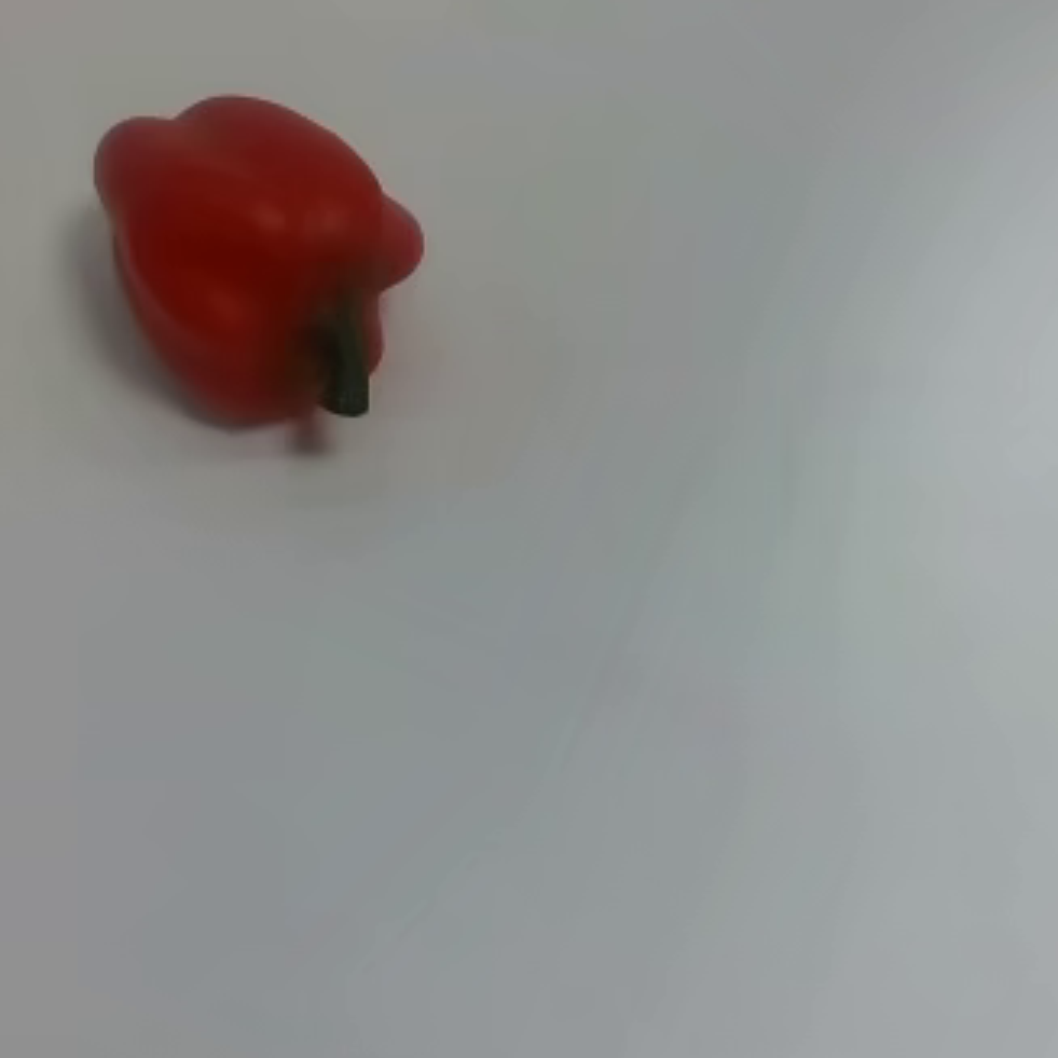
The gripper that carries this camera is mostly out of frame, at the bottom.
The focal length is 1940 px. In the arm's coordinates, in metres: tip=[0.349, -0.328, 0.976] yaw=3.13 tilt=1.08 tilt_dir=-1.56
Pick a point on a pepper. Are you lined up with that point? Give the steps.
Pepper: pixel (253, 250)
Where the gripper would land if it went straight down: below the image
Offset right in the image ≈ -0.101 m
Offset up in the image ≈ 0.246 m
Image right, in the arm's axes = (cos(yaw), sin(yaw)) = (cos(3.13), sin(3.13)) = (-1.000, 0.012)
Image up, in the arm's axes = (-sin(yaw), cos(yaw)) = (-0.012, -1.000)
Move = offset right · image right + offset up · image up = -0.101 · (-1.000, 0.012) + 0.246 · (-0.012, -1.000) = (0.098, -0.247) m
Target = tip + move = (0.349, -0.328) + (0.098, -0.247) = (0.447, -0.575) m
Distance to move = √(0.098² + (-0.247)²) = 0.266 m
Lined up (within 0.02 m)? 0.266 ≥ 0.02, so no
